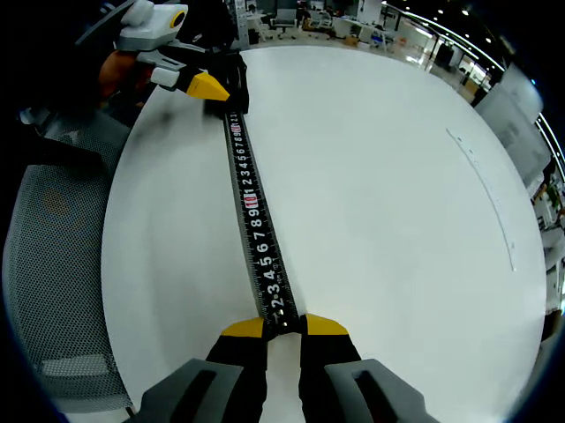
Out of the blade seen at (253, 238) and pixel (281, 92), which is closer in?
the blade seen at (253, 238)
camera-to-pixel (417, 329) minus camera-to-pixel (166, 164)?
roughly -0.061 m
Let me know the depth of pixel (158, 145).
roughly 0.194 m
